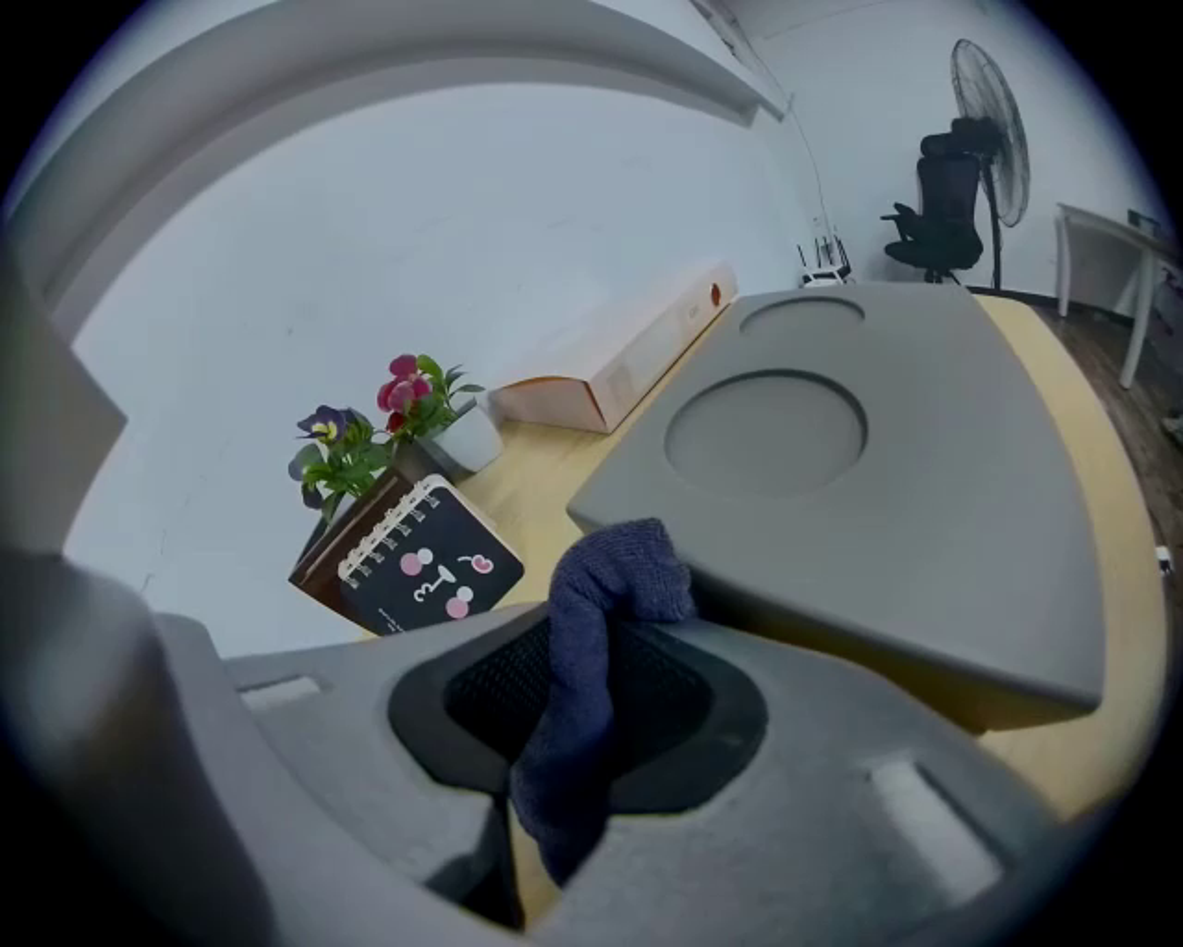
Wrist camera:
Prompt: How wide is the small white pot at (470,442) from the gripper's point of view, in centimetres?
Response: about 6.5 cm

